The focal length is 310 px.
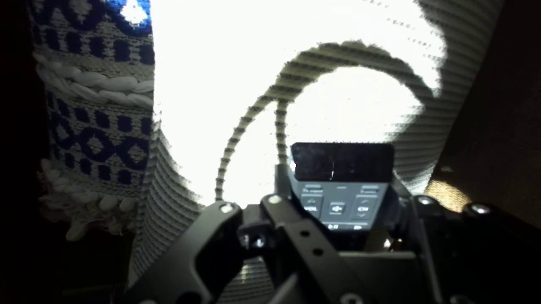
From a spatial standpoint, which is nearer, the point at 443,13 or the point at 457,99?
the point at 443,13

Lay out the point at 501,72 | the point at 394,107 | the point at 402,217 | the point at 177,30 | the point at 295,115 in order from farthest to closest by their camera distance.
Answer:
1. the point at 501,72
2. the point at 394,107
3. the point at 295,115
4. the point at 177,30
5. the point at 402,217

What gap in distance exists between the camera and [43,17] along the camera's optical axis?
0.907ft

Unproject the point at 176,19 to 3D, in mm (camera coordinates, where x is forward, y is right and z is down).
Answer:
(172, -54, -74)

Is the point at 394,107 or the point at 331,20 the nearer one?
the point at 331,20

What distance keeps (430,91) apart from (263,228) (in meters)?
0.186

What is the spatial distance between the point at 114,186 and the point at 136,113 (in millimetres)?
97

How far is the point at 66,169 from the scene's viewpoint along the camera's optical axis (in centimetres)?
35.6

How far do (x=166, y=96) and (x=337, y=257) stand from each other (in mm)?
151

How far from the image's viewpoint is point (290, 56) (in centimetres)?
18.2

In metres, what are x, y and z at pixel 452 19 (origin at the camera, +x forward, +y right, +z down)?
(0.211, 0.123, -0.092)

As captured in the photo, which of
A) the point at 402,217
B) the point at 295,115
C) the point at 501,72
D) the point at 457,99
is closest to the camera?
the point at 402,217

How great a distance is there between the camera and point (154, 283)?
8.3 centimetres

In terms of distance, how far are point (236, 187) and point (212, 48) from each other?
8.9cm

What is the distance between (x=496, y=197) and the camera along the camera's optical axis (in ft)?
1.118

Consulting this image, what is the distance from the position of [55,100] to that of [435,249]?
0.364 metres

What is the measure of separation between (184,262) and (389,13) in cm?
18.3

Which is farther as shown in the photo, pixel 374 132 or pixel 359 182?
pixel 374 132

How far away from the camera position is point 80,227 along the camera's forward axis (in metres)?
0.380

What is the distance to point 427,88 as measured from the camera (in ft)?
0.761

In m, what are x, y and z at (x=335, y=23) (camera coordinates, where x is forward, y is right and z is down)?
(0.182, 0.037, -0.076)

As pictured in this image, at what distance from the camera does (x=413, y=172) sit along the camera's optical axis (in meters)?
0.285

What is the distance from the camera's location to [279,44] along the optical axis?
0.178 metres
